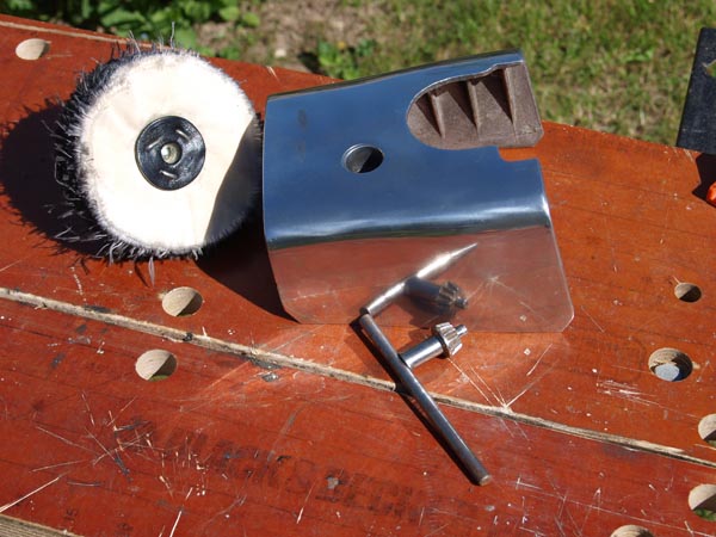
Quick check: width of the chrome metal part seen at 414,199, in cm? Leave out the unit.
13.6
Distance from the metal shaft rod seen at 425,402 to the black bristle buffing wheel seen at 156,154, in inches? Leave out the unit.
6.7
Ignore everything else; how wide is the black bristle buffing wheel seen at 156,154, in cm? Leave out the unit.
10.1
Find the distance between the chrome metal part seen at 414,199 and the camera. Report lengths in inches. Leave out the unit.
22.5
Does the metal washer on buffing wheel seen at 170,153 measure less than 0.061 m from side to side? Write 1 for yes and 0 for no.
1
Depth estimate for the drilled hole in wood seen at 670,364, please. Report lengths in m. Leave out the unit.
0.607
